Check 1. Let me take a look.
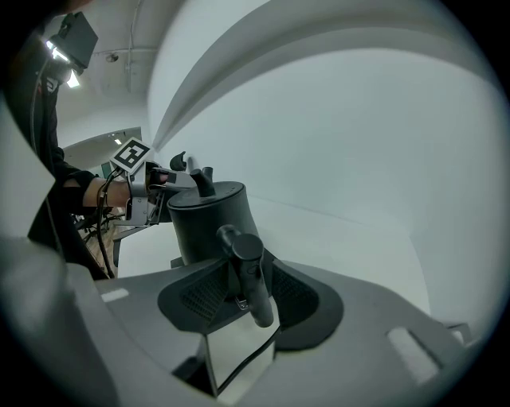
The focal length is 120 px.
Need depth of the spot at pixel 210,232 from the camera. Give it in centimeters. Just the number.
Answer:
11.5
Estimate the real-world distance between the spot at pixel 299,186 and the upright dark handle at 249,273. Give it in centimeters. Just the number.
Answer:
42.7
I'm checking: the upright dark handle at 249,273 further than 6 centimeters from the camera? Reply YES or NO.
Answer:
YES
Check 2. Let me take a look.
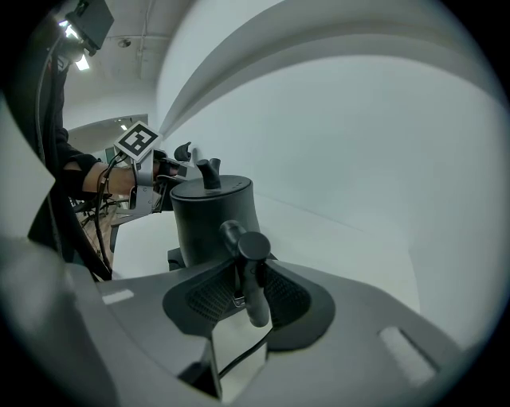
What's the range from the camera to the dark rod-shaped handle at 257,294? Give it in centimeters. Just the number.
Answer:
10.2
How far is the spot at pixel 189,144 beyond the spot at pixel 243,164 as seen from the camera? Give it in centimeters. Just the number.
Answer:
29.8
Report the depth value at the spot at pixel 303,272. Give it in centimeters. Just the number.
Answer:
7.7
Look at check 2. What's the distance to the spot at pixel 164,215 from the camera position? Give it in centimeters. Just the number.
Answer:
44.9
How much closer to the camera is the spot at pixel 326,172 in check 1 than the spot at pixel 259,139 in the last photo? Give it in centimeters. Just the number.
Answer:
15.6
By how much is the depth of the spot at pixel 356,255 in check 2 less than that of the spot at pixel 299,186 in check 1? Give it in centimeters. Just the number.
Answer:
20.0
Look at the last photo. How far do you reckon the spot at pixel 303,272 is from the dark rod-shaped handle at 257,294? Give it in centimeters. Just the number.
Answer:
5.7
